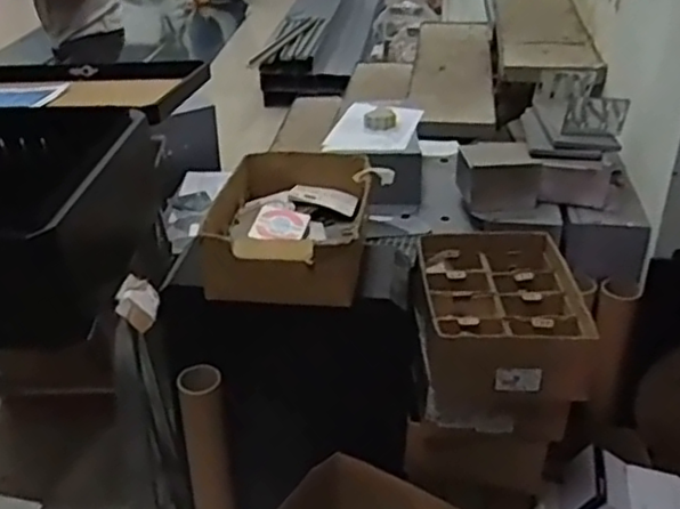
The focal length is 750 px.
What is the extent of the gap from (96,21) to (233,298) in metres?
1.637

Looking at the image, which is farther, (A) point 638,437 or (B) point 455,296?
(A) point 638,437

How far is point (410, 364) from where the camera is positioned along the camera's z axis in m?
1.584

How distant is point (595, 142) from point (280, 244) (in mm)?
873

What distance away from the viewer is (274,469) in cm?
164.9

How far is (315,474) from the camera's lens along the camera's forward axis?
1573mm

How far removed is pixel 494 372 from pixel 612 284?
47.9 cm

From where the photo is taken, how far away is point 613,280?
1769 millimetres

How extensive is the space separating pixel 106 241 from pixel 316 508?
0.715 meters

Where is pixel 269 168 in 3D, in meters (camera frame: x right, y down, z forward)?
(-0.160, -0.193, 1.665)

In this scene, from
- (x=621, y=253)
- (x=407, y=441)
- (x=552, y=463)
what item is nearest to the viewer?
(x=407, y=441)

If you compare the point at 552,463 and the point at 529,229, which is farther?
the point at 552,463

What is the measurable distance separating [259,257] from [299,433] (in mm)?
454

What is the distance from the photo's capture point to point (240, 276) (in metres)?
1.408

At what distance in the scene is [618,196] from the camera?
182.3 centimetres

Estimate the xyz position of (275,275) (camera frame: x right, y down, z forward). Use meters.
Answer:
(-0.123, 0.038, 1.388)

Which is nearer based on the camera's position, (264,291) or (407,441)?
(264,291)

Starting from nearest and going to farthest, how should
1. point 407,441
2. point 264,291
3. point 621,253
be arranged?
1. point 264,291
2. point 407,441
3. point 621,253

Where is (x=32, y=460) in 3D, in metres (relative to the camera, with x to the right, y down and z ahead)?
(-0.860, 0.573, 2.057)

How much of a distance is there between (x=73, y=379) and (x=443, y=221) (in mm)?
1081

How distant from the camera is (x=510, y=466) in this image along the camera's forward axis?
158.3cm

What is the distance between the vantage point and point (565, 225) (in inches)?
69.20

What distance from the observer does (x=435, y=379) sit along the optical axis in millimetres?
1482
